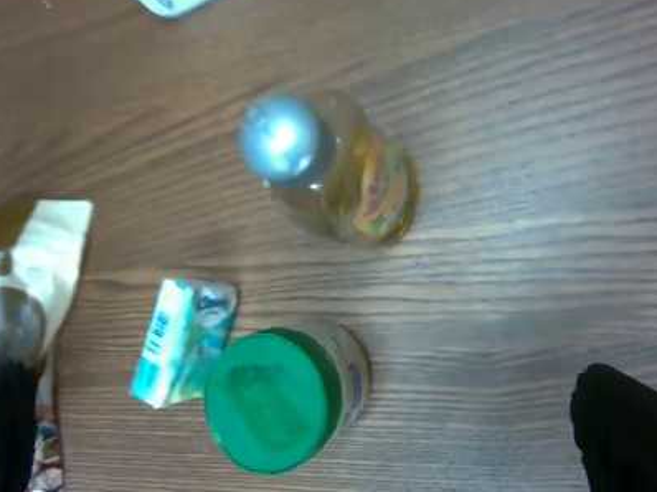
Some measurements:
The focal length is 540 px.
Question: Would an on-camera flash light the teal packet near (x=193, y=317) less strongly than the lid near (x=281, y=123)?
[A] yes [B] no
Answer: [A]

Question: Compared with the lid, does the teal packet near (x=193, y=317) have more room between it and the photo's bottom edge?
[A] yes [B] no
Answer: [B]

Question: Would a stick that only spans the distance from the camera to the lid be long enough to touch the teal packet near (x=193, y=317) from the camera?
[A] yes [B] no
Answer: [B]

